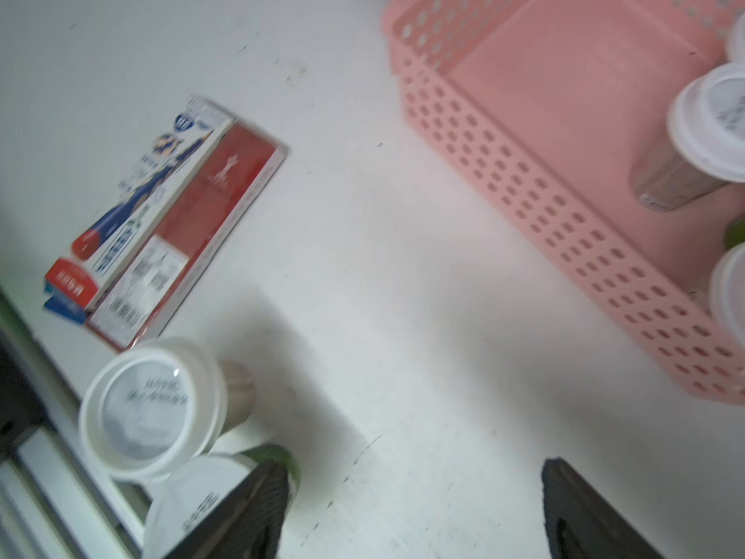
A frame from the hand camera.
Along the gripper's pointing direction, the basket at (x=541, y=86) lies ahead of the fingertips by 10.9 in.
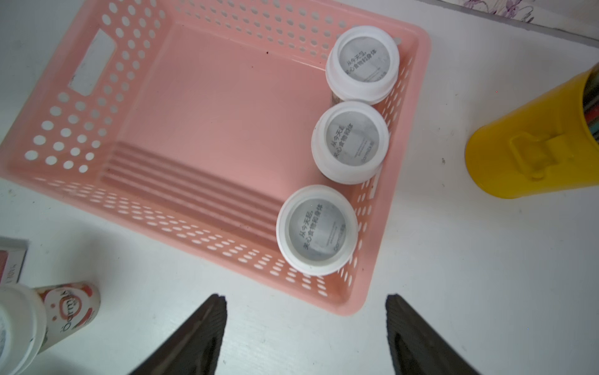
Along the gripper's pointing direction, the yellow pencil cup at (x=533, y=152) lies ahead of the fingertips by 4.6 in.
